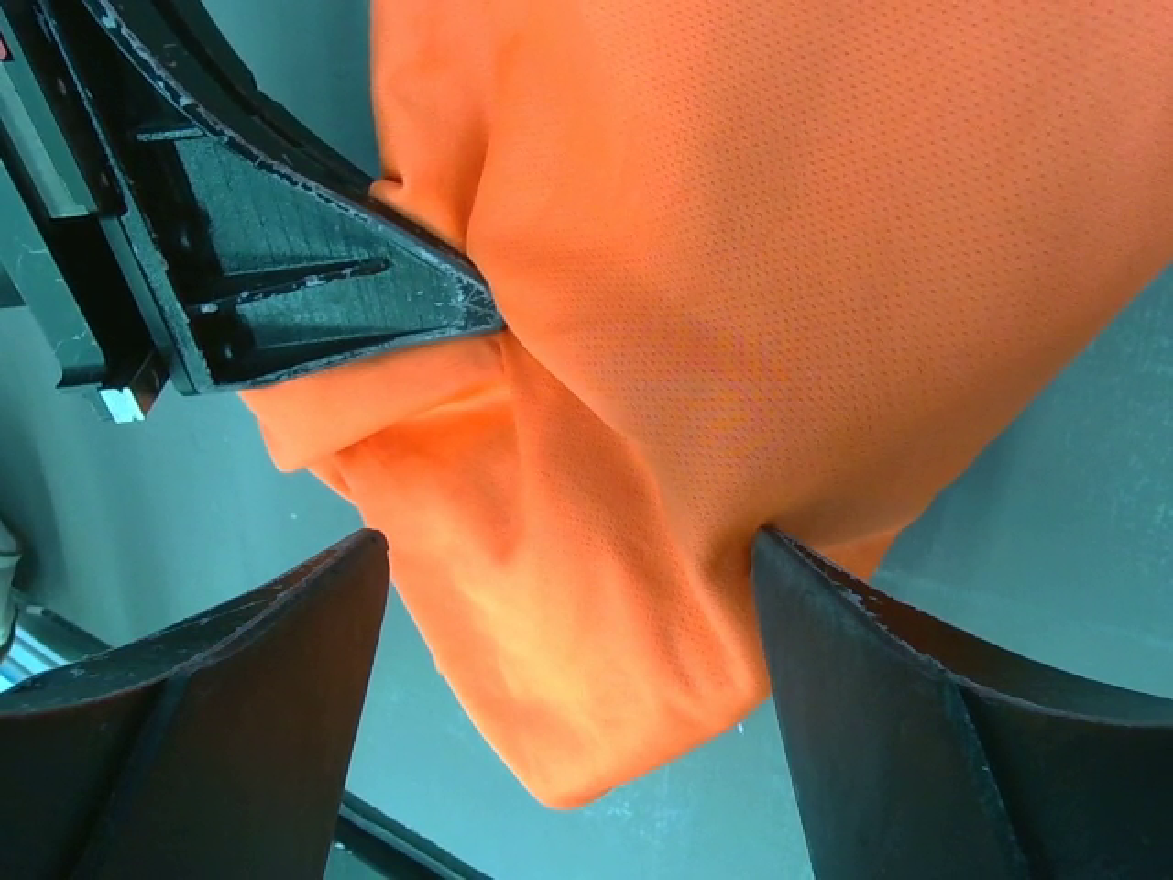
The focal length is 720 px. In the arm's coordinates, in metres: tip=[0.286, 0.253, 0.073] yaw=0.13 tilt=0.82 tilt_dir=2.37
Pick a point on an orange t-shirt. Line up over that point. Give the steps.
Orange t-shirt: at (792, 242)
Where the gripper would land: (623, 512)
Error right in the image: about 0.036 m
Error up in the image: about 0.061 m
Image right, in the arm's axes = (cos(yaw), sin(yaw)) = (cos(0.13), sin(0.13)) = (0.992, 0.130)
Image up, in the arm's axes = (-sin(yaw), cos(yaw)) = (-0.130, 0.992)
Move = error right * image right + error up * image up = 0.036 * (0.992, 0.130) + 0.061 * (-0.130, 0.992) = (0.028, 0.065) m
Target = tip + move = (0.286, 0.253) + (0.028, 0.065) = (0.314, 0.318) m
Length of the move = sqrt(0.028^2 + 0.065^2) = 0.071 m
Already lined up (within 0.02 m)? 0.071 >= 0.02, so no
